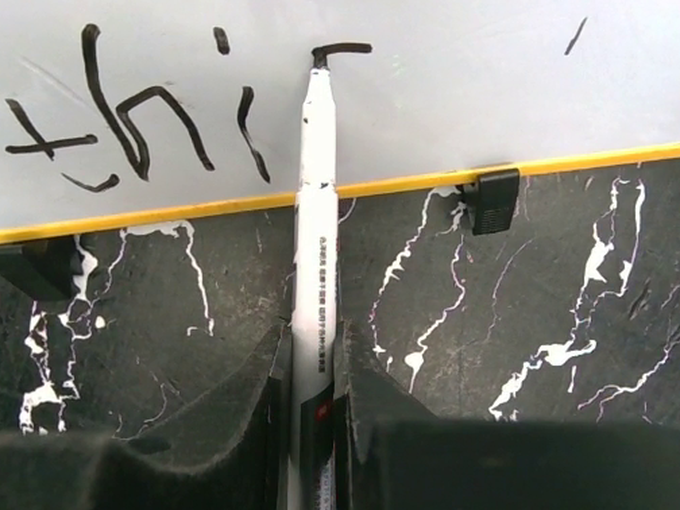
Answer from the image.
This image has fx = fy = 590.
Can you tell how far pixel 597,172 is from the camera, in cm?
It's 21.6 centimetres away.

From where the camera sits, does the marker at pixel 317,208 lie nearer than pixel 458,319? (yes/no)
yes

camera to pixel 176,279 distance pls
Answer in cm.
Looks like 22.2 centimetres.

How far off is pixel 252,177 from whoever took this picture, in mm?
Estimated at 179 millimetres.

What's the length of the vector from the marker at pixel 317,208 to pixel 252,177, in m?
They're about 0.052 metres apart.

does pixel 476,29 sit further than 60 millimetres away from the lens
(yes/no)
yes

